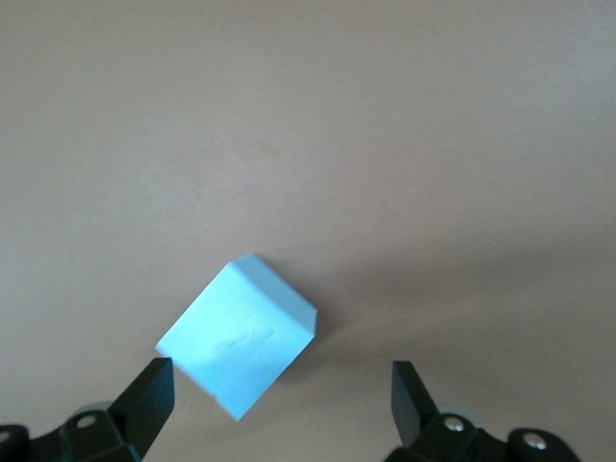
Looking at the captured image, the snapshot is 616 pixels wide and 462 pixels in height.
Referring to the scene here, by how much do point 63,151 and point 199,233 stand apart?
0.373 ft

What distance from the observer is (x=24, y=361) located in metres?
0.26

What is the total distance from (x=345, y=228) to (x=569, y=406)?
0.19m

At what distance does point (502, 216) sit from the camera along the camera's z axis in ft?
0.81

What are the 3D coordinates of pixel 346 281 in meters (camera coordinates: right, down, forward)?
(0.024, 0.033, 0.250)

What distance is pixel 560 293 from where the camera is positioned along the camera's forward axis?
24.4cm

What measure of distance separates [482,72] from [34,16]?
1.023 feet

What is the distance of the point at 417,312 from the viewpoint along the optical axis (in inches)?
9.78

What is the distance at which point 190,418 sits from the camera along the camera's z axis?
0.838 ft

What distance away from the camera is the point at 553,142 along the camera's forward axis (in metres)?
0.24

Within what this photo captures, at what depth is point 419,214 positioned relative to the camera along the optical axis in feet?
0.81

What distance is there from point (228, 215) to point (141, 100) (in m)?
0.10

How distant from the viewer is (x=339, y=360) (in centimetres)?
25.1

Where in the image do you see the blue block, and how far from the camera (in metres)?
[237, 335], 0.195 metres

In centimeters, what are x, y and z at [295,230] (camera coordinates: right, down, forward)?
(-1.0, -0.1, 25.2)
